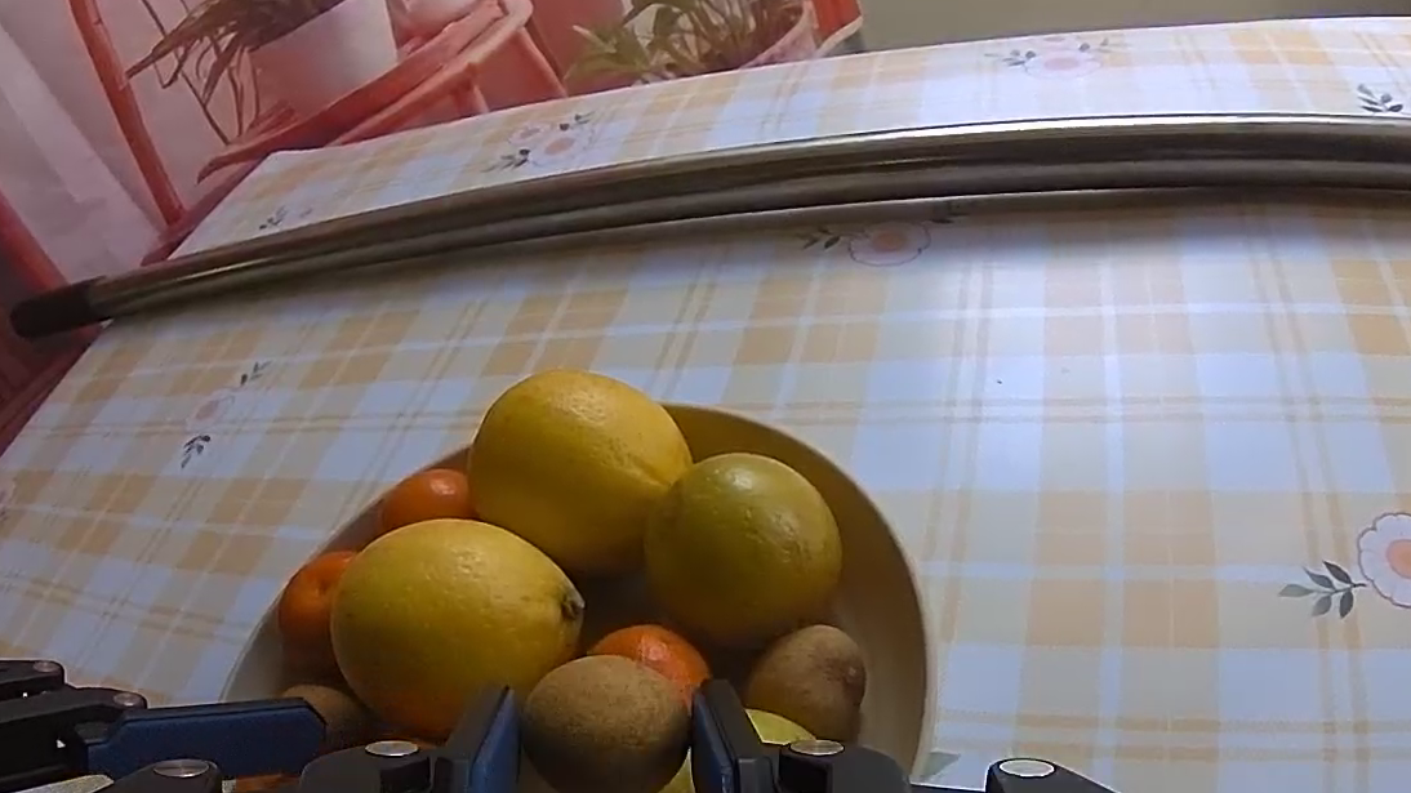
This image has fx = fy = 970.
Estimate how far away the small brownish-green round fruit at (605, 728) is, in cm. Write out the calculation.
Physical size ~ 2.3 cm
Endpoints: (550, 783), (660, 674)
Size in the image = sqrt((660 - 550)**2 + (783 - 674)**2) = 155 px
Depth = focal length * physical size / size in the image = 970 * 2.3 / 155 = 14.4 cm
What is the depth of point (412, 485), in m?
0.283
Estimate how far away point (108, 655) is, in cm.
34.4
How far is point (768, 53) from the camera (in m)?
1.090
